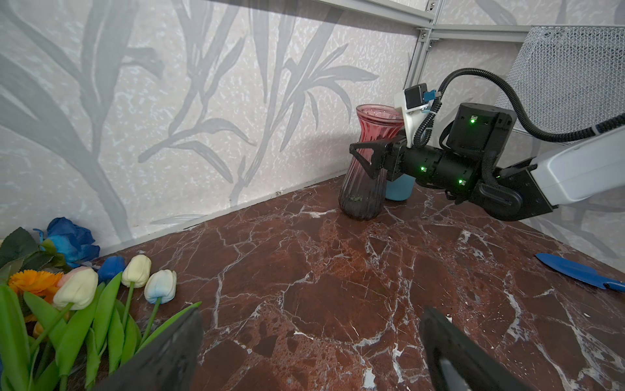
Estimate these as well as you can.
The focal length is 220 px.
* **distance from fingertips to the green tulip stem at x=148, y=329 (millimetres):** 303
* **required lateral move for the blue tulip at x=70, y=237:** left
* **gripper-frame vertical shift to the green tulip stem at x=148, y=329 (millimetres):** down: 184
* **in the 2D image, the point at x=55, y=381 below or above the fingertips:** below
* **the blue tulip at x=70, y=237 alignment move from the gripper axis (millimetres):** left: 352, down: 108
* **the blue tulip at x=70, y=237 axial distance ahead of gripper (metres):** 0.205
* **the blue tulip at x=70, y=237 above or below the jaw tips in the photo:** above
